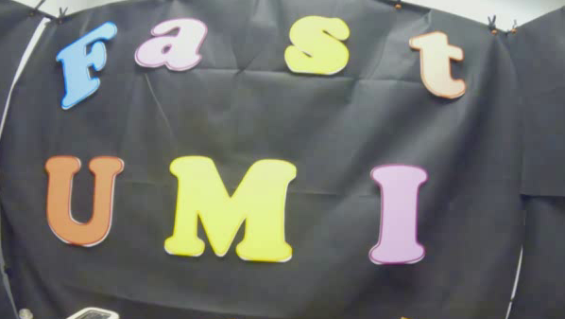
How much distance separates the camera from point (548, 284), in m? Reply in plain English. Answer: It's about 0.508 m away.
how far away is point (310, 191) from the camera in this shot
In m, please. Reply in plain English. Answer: It's roughly 0.789 m from the lens.
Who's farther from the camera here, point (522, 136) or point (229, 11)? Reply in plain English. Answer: Point (229, 11), by depth.
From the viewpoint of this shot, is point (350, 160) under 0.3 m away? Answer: nope
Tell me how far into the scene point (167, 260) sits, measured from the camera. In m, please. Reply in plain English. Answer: Its depth is about 0.757 m.
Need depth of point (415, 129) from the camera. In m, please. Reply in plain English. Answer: 0.786 m, roughly.
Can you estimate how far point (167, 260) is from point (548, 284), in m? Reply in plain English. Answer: I'd say 1.067 m.
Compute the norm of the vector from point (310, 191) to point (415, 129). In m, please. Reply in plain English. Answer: About 0.353 m apart.
